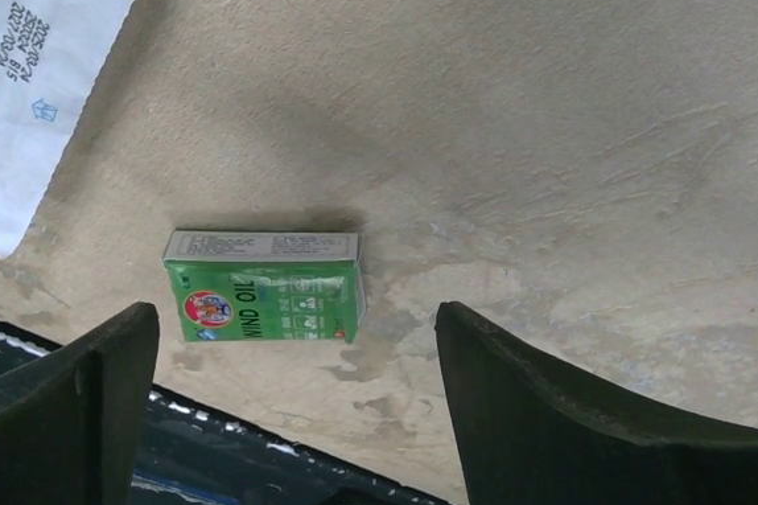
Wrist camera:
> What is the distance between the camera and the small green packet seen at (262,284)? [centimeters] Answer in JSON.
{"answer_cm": 16.4}
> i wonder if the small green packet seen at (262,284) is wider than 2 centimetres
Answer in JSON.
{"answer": true}
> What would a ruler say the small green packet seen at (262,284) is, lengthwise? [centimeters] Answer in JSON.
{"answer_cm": 5.5}
